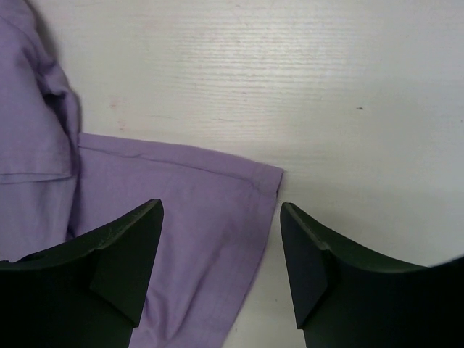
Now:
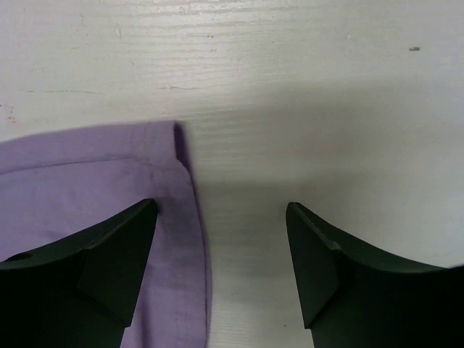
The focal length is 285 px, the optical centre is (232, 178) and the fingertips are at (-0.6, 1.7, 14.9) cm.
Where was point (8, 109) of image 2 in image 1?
[122, 123]
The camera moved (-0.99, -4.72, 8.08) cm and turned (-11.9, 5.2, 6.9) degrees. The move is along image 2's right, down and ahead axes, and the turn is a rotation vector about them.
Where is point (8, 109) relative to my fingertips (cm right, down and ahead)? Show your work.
Same point in image 1: (122, 123)
Lens distortion: small
Without the rotation = (122, 123) rotated by (11.9, -5.2, -6.9) degrees = (73, 71)
Disparity in x = 73 − 8 = 65 px
Pixels from centre = 73 − 232 = -159 px
Depth = (focal length × move right − pixels from centre × move ahead) / disparity = (285 × (-0.99) − (-159) × 8.08) / 65 = (-282.15 − (-1284.72)) / 65 = 1002.57 / 65 = 15.4 cm
Right of the camera ≈ -12.3 cm
Down from the camera ≈ -3.8 cm
Offset = (right, down, depth) − fingertips = (-12.3, -3.8, 15.4) − (-0.6, 1.7, 14.9) = (-11.7, -5.5, 0.5) cm
Between the fingers? no
